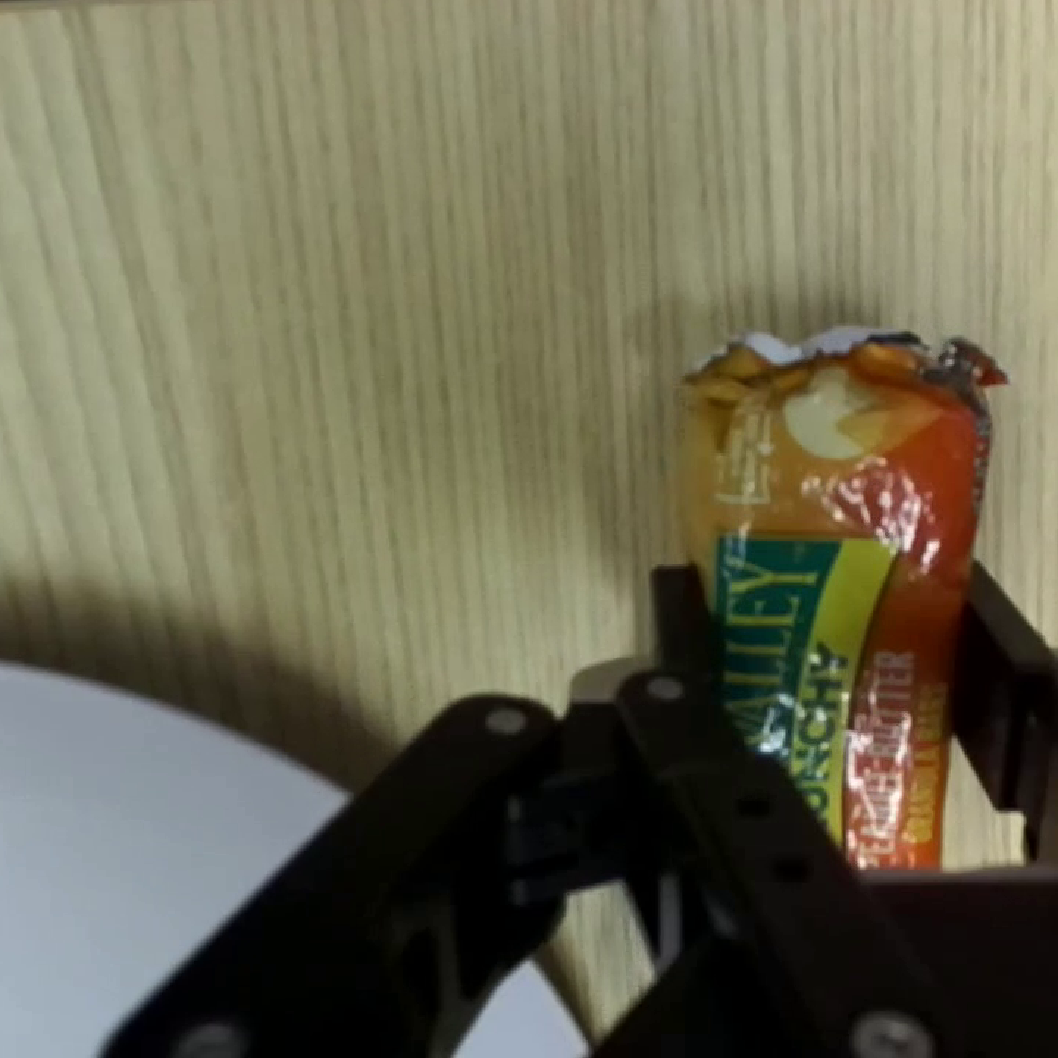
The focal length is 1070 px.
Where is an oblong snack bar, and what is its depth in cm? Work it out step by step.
Position in the image: (826, 469)
Opposite edges: (702, 574), (961, 609)
Size in pixels = √((961 - 702)² + (609 - 574)²) = 261 px
Actual size ≈ 3.6 cm
Depth = focal length × actual size / size in pixels = 1070 × 3.6 / 261 = 14.8 cm
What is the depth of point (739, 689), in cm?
15.0
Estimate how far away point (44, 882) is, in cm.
18.9
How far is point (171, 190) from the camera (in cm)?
16.6
